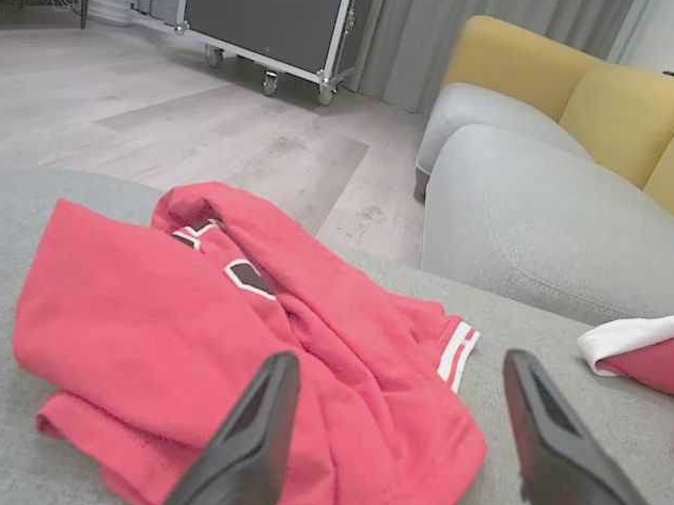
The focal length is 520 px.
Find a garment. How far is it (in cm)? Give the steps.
Pixel: (162, 304)
Edges: (33, 263), (460, 495)
Apparent size = √((460 - 33)² + (495 - 263)²) = 486 px
Actual size ≈ 18.9 cm
Depth = focal length × actual size / apparent size = 520 × 18.9 / 486 = 20.2 cm
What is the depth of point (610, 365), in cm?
34.8
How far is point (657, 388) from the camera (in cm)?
35.1
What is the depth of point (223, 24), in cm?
229.1
